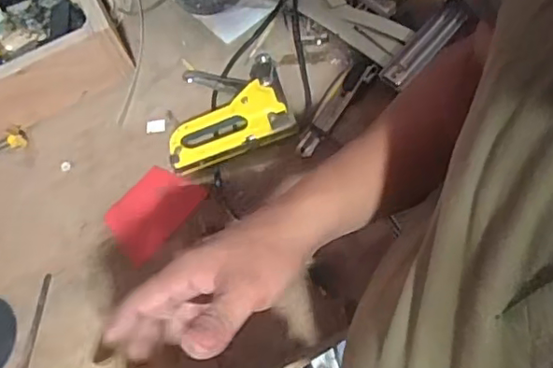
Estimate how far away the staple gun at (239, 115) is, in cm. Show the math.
Endpoints: (170, 163), (294, 114)
Real size ≈ 16.8 cm
Size in the image = √((294 − 170)² + (163 − 114)²) = 133 px
Focal length ≈ 580 px
Depth = focal length × real size / size in the image = 580 × 16.8 / 133 = 73.3 cm
